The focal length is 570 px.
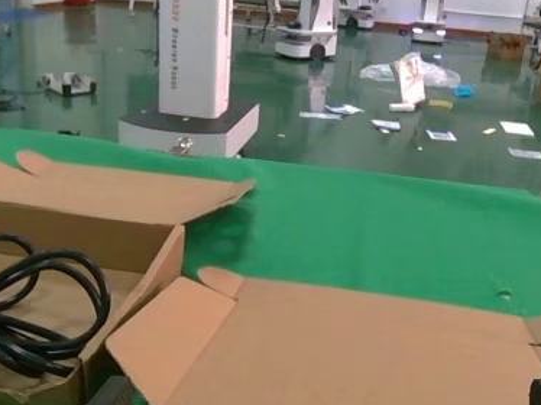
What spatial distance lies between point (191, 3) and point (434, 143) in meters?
1.735

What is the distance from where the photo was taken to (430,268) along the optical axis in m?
0.557

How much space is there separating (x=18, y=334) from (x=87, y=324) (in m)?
0.057

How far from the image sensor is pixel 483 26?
6.399 metres

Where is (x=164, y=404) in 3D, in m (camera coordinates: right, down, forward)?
(-0.056, 0.106, 0.310)

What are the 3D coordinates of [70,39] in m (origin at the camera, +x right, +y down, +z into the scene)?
(-2.035, -1.655, 5.687)

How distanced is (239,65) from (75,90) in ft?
5.335

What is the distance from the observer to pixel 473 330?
44.8 centimetres

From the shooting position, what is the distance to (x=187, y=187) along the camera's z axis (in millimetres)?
679

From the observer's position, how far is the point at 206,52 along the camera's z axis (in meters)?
2.531

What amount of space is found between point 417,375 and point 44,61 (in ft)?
16.573

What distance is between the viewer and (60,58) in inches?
195.00

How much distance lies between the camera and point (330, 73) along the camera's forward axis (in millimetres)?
5048

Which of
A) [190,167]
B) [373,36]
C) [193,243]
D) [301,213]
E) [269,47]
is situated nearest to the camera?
[193,243]

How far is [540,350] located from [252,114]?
2520mm

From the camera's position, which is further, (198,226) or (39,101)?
(39,101)

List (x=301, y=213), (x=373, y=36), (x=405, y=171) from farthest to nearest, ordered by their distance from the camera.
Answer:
1. (x=373, y=36)
2. (x=405, y=171)
3. (x=301, y=213)

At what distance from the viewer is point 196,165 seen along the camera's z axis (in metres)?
0.762

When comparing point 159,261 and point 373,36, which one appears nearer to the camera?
point 159,261

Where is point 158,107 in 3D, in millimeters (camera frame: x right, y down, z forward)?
(-542, -461, 2734)

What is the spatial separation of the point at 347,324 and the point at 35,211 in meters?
0.293

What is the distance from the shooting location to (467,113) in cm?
407.4

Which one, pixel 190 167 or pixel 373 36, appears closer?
pixel 190 167
